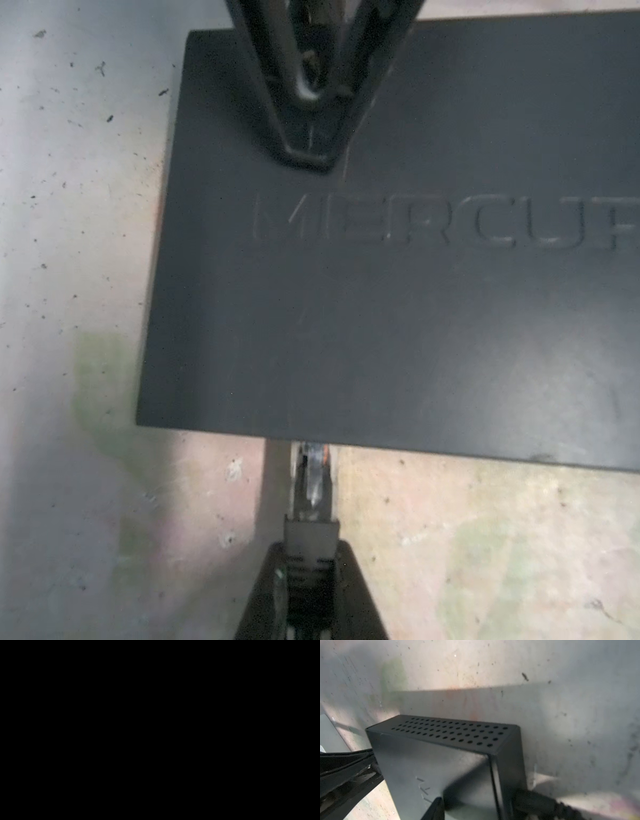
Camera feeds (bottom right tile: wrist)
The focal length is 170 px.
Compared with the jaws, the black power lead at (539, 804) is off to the right.
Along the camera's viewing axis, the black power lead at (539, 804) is 77 millimetres out.
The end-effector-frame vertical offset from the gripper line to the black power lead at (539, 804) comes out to 16 millimetres up.
